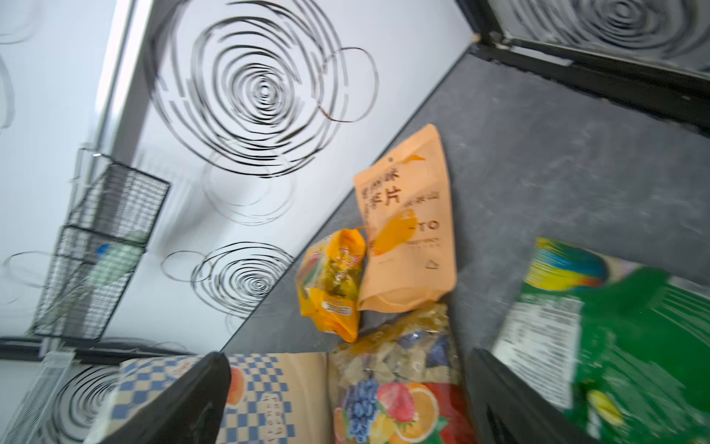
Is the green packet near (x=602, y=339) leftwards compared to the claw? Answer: No.
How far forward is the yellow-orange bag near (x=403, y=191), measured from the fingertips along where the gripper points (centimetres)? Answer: 30.3 cm.
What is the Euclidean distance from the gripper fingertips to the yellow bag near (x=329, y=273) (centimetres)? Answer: 28.8 cm.
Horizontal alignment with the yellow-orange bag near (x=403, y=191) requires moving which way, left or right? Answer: Right.
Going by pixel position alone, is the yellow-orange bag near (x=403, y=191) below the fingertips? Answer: No.
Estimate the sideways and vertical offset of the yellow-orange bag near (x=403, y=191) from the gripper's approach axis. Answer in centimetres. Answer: 9.1 cm right, 4.9 cm down.
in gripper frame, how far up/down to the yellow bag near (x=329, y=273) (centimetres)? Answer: 15.1 cm down.
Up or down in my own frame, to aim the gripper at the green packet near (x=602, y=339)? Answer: Down.
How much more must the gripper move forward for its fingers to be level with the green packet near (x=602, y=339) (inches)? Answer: 1.6 in.
